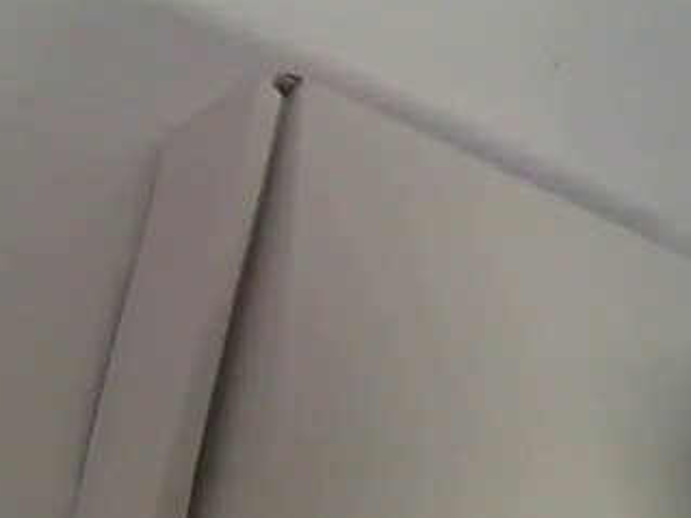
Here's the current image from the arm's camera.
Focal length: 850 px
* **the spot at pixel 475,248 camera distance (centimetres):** 15
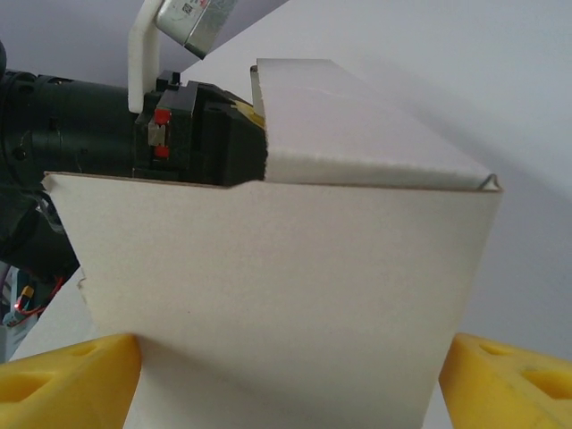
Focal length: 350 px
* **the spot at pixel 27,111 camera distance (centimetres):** 15
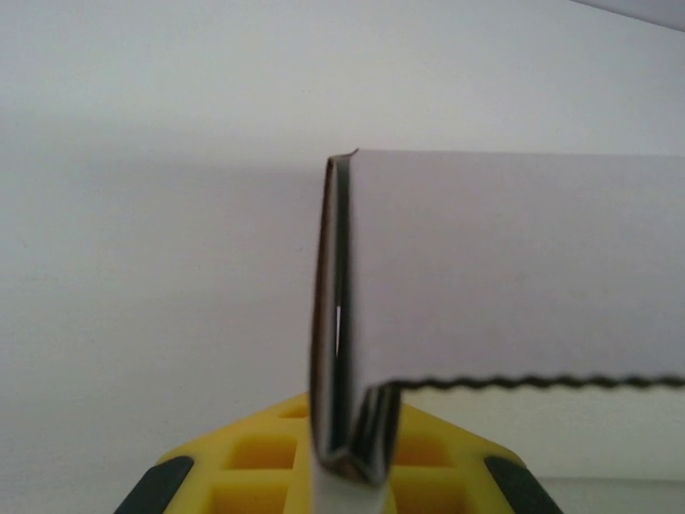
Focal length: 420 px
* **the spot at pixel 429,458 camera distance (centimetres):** 7
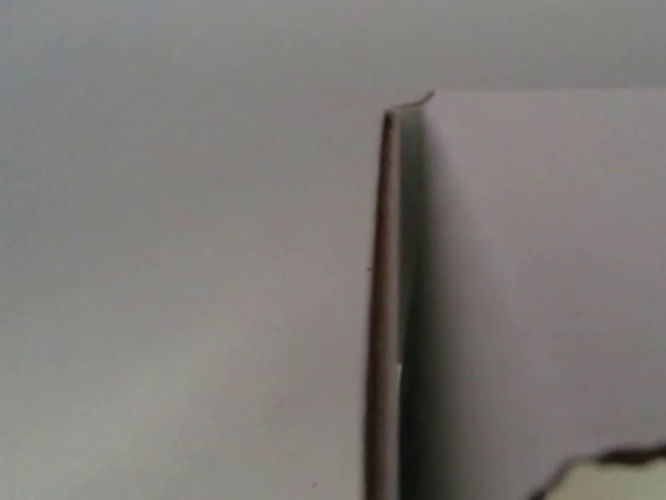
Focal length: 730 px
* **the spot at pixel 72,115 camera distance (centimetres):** 19
